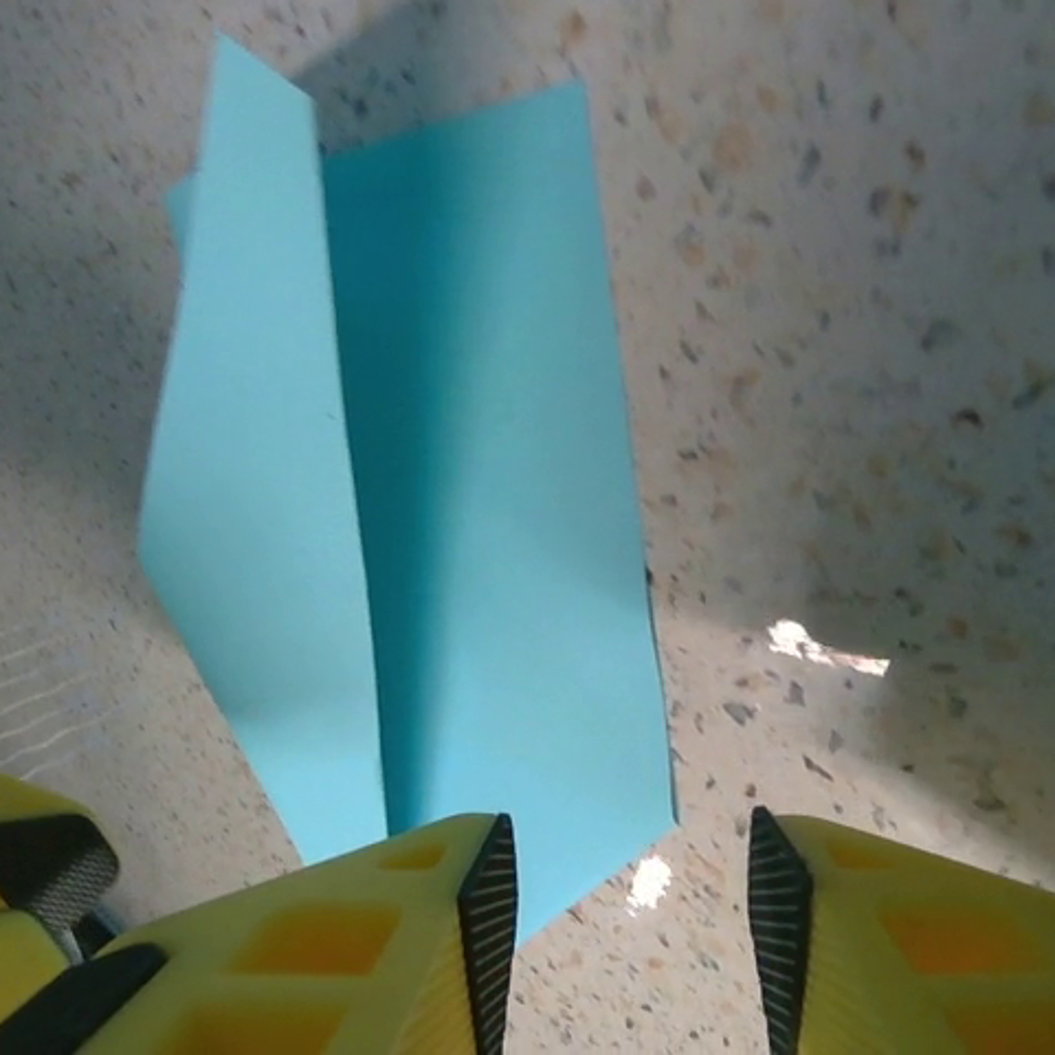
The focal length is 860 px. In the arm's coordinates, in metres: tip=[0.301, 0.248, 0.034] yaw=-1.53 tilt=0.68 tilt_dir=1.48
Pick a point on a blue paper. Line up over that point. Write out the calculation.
Blue paper: at (508, 649)
Going straight down, the gripper lands at: (759, 743)
Error right in the picture ~ -0.045 m
Error up in the picture ~ -0.001 m
Picture right, in the arm's axes = (cos(yaw), sin(yaw)) = (cos(-1.53), sin(-1.53)) = (0.041, -0.999)
Picture up, in the arm's axes = (-sin(yaw), cos(yaw)) = (0.999, 0.041)
Move = error right * picture right + error up * picture up = -0.045 * (0.041, -0.999) + (-0.001) * (0.999, 0.041) = (-0.003, 0.045) m
New position = tip + move = (0.301, 0.248) + (-0.003, 0.045) = (0.298, 0.293) m
Distance to move = sqrt((-0.003)**2 + 0.045**2) = 0.045 m
Lined up to begin with (within 0.02 m)? 0.045 >= 0.02, so no
